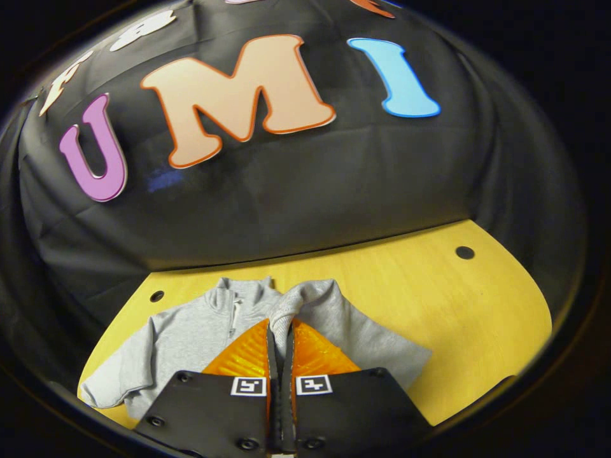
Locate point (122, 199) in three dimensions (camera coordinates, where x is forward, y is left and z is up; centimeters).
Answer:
(38.2, 48.9, 9.8)

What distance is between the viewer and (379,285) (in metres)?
0.394

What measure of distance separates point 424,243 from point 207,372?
54.2 centimetres

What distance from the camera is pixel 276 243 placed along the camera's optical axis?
52.8 cm

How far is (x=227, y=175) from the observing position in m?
0.426

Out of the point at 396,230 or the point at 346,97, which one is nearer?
the point at 346,97

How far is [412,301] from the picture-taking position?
13.18 inches

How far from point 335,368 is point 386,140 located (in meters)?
0.482

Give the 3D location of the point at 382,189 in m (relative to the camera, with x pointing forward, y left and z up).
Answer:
(0.461, -0.188, 0.106)

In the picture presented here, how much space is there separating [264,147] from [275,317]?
1.288 ft

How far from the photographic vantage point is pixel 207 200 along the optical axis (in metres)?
0.448

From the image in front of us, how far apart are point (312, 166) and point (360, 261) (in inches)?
10.68

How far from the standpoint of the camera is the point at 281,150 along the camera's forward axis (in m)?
0.412

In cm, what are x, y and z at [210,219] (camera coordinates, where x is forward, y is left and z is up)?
(47.8, 23.8, 2.8)

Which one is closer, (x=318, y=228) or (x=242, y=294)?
(x=242, y=294)

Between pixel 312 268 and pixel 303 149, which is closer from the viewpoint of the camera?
pixel 303 149

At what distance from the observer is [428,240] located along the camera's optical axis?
0.475m

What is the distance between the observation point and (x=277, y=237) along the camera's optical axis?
52.0 cm

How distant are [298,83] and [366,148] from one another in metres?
0.225

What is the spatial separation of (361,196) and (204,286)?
19.24 inches

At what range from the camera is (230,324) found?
13.82 inches
